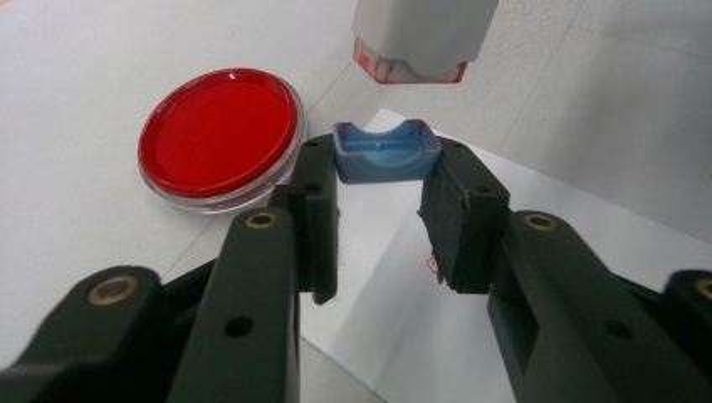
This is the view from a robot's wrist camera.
Query: how far away is pixel (677, 262) from the camera in this shot
In millimeters, please. Just the number.
Result: 125
Query: depth of pixel (445, 237)
In millimeters, please. Just the number.
Result: 94
Query: Pick the nearer of pixel (633, 157) and pixel (445, 210).
Result: pixel (445, 210)
Query: What's the z-distance of pixel (106, 141) from the camera in millimeters? Just the number.
Result: 193
Query: Which one is farther, camera-wise: pixel (350, 262) or pixel (153, 121)?
Result: pixel (153, 121)
